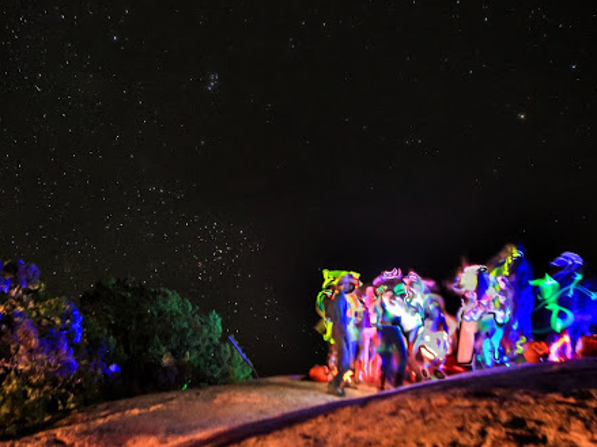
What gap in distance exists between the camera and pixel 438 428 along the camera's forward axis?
16.8ft

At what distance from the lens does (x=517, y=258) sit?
44.8ft

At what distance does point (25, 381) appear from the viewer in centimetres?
1003

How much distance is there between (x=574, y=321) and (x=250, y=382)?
24.8 ft

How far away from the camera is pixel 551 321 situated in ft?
43.2

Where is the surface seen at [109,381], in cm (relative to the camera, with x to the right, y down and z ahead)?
(-525, 437, 1514)

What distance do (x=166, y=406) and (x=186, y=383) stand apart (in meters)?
6.19

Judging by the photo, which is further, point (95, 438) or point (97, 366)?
point (97, 366)

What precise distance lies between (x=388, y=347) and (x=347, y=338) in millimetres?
1135

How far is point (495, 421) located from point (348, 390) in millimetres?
8953

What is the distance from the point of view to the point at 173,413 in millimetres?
10035

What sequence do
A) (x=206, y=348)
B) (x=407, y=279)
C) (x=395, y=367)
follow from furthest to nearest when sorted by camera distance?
(x=206, y=348) → (x=407, y=279) → (x=395, y=367)

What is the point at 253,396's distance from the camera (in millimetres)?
11758

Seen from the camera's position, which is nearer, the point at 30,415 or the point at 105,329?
the point at 30,415

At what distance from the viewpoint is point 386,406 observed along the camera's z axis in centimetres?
618

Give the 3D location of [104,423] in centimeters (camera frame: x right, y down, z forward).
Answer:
(-338, 346, 952)

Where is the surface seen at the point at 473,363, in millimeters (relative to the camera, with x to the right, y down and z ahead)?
(4083, 3312, 14134)

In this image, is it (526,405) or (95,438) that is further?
(95,438)

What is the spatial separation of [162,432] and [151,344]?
8.25m

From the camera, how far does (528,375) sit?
21.4 ft

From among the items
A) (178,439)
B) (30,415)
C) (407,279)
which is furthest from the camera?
(407,279)

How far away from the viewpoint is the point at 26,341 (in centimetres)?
1022

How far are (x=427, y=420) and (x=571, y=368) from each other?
2.11 meters
